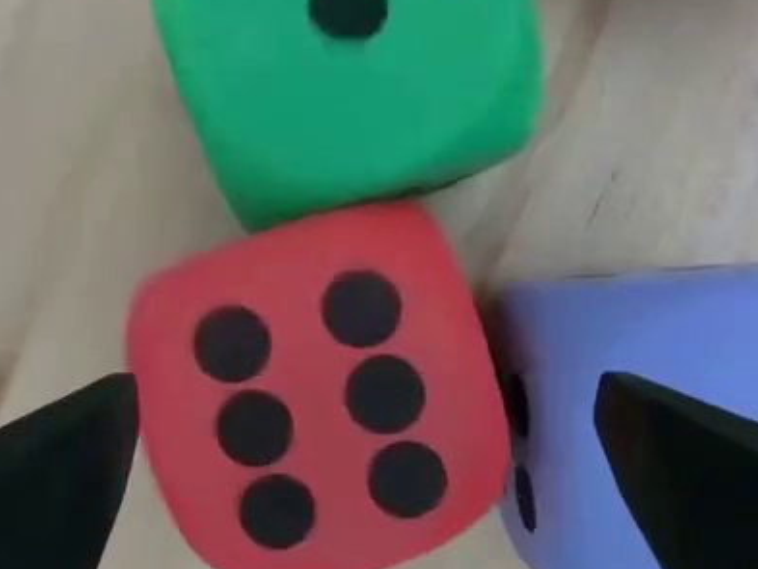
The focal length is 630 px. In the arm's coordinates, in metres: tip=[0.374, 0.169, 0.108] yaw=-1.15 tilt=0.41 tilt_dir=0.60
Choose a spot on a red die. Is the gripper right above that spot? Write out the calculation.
Red die: at (313, 396)
Spot straight below the gripper: (364, 387)
Gap right in the picture ≈ -0.011 m
Gap up in the picture ≈ -0.002 m
Picture right, in the arm's axes = (cos(yaw), sin(yaw)) = (cos(-1.15), sin(-1.15)) = (0.408, -0.913)
Picture up, in the arm's axes = (-sin(yaw), cos(yaw)) = (0.913, 0.408)
Move = gap right × picture right + gap up × picture up = -0.011 × (0.408, -0.913) + (-0.002) × (0.913, 0.408) = (-0.006, 0.009) m
Goal = tip + move = (0.374, 0.169) + (-0.006, 0.009) = (0.368, 0.178) m
Length of the move = √((-0.006)² + 0.009²) = 0.011 m
Lined up (within 0.02 m)? 0.011 < 0.02, so yes
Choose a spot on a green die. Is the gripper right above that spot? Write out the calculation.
Green die: at (342, 66)
Spot straight below the gripper: (364, 387)
Gap right in the picture ≈ -0.005 m
Gap up in the picture ≈ 0.067 m
Picture right, in the arm's axes = (cos(yaw), sin(yaw)) = (cos(-1.15), sin(-1.15)) = (0.408, -0.913)
Picture up, in the arm's axes = (-sin(yaw), cos(yaw)) = (0.913, 0.408)
Move = gap right × picture right + gap up × picture up = -0.005 × (0.408, -0.913) + 0.067 × (0.913, 0.408) = (0.059, 0.032) m
Goal = tip + move = (0.374, 0.169) + (0.059, 0.032) = (0.433, 0.201) m
Length of the move = √(0.059² + 0.032²) = 0.067 m
Lined up (within 0.02 m)? 0.067 ≥ 0.02, so no
